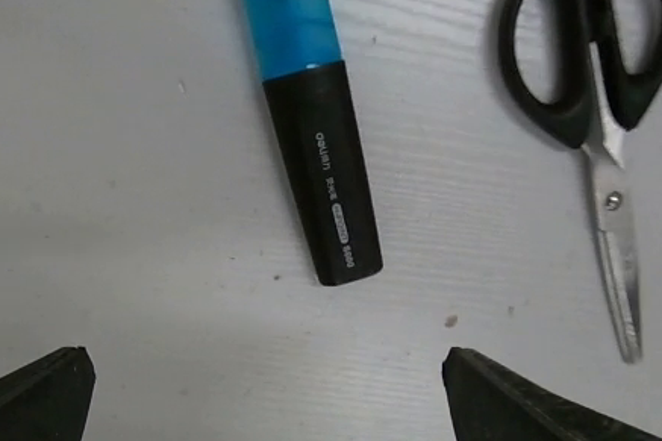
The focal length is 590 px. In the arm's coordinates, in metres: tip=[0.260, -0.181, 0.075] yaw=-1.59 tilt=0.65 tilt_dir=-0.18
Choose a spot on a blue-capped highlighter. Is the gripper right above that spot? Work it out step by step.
Blue-capped highlighter: pixel (288, 5)
Going straight down, the gripper lands at: (251, 292)
Gap right in the image ~ 0.012 m
Gap up in the image ~ 0.093 m
Image right, in the arm's axes = (cos(yaw), sin(yaw)) = (cos(-1.59), sin(-1.59)) = (-0.019, -1.000)
Image up, in the arm's axes = (-sin(yaw), cos(yaw)) = (1.000, -0.019)
Move = gap right * image right + gap up * image up = 0.012 * (-0.019, -1.000) + 0.093 * (1.000, -0.019) = (0.093, -0.014) m
Target = tip + move = (0.260, -0.181) + (0.093, -0.014) = (0.353, -0.195) m
Length of the move = sqrt(0.093**2 + (-0.014)**2) = 0.094 m
Lined up (within 0.02 m)? 0.094 >= 0.02, so no
